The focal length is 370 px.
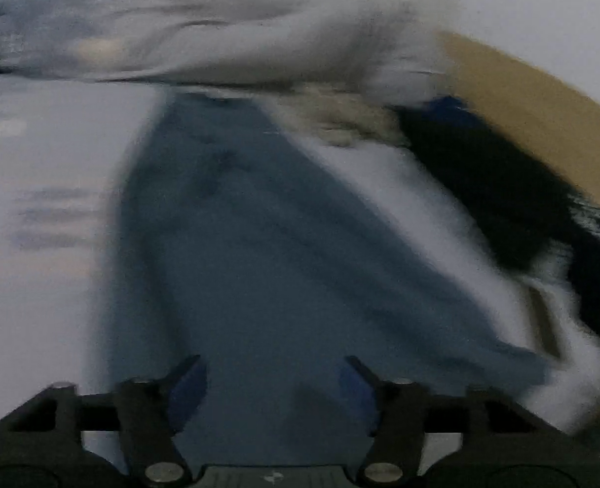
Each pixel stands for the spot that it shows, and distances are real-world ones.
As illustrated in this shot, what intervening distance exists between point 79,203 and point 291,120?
48.1 cm

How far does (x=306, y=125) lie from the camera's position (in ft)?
2.215

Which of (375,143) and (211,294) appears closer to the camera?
(211,294)

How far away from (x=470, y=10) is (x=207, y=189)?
157.3 cm

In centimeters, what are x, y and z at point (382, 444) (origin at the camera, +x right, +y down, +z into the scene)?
(1.8, 4.1, 6.6)

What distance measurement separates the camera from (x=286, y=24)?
2.404 ft

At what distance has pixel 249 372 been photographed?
21.9cm

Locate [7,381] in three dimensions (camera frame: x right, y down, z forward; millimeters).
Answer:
(-166, 75, 148)

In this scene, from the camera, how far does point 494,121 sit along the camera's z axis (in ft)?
3.798

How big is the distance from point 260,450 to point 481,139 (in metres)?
0.652

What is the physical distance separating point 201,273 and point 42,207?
0.545 ft

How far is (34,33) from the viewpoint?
0.506 metres

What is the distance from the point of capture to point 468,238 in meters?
0.519

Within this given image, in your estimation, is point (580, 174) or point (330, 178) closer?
point (330, 178)

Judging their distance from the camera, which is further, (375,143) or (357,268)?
(375,143)

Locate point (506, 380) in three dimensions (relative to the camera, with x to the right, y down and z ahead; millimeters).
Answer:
(199, 124, 292)

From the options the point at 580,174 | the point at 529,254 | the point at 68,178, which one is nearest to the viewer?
the point at 68,178

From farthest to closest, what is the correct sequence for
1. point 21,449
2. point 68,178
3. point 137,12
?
1. point 137,12
2. point 68,178
3. point 21,449

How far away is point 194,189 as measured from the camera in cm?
35.1

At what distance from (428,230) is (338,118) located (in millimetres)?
325

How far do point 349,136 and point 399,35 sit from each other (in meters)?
0.492

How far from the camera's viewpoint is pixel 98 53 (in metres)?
0.568

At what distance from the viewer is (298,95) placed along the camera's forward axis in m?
0.831
